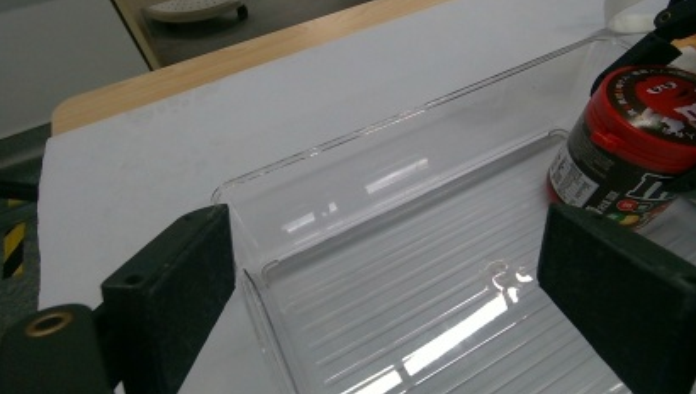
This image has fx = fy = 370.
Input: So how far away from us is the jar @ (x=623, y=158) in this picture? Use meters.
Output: 0.182 m
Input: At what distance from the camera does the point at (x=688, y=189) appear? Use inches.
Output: 6.8 in
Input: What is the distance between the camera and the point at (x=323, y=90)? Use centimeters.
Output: 34.4 cm
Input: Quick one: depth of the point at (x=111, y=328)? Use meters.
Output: 0.064 m
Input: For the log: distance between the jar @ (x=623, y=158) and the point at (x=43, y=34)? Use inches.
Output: 56.7 in
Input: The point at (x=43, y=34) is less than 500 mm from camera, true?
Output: No
